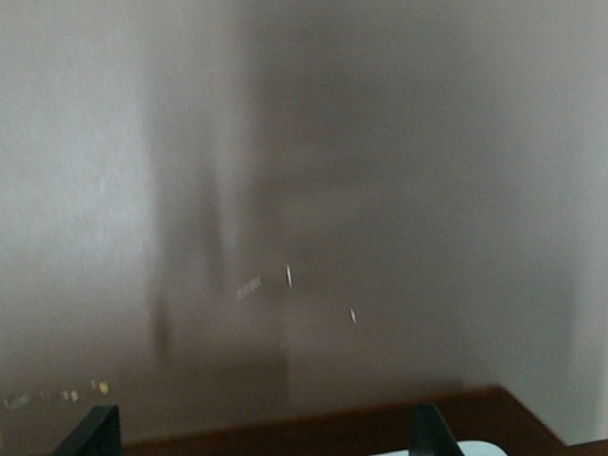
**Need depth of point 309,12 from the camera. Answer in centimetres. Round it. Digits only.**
26

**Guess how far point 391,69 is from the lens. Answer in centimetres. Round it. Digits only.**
27

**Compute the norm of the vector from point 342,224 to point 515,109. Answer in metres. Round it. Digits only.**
0.12

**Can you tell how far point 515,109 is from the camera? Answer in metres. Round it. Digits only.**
0.29

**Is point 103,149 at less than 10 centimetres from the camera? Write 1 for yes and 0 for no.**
0

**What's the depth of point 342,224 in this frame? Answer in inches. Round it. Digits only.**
11

